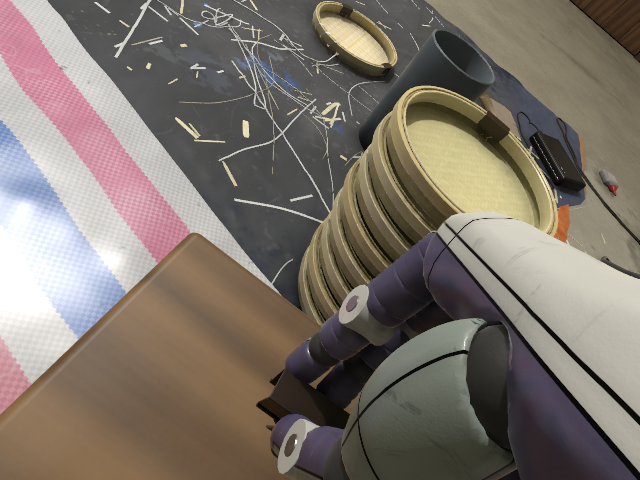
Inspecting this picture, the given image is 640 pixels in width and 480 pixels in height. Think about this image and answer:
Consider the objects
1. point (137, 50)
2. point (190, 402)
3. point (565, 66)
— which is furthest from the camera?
point (565, 66)

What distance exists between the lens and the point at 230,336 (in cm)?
23.3

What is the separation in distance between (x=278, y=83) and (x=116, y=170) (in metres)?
0.32

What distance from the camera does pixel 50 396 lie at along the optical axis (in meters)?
0.18

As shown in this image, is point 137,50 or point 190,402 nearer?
point 190,402

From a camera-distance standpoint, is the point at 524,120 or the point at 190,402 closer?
the point at 190,402

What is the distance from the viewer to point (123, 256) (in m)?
0.41

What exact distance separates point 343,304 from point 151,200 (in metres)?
0.36

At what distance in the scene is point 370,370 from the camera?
0.17 m

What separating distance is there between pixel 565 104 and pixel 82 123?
1.43 metres

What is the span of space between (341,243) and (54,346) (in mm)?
255

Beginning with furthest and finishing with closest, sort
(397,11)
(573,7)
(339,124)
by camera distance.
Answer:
(573,7) > (397,11) > (339,124)

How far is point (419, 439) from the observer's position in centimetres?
8.1

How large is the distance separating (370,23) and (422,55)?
15.60 inches

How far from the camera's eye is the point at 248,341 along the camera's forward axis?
0.774ft

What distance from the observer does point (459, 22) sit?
1.32 metres

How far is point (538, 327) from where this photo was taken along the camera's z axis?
7.0 centimetres

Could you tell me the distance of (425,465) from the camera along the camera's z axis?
0.08m

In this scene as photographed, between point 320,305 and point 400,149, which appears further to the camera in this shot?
point 320,305

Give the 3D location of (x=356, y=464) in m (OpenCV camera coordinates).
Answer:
(0.008, 0.048, 0.094)

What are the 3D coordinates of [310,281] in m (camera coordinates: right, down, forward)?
(-0.010, 0.044, 0.465)

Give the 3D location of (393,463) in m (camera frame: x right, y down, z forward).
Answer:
(0.014, 0.044, 0.085)

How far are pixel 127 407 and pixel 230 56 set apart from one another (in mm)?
595
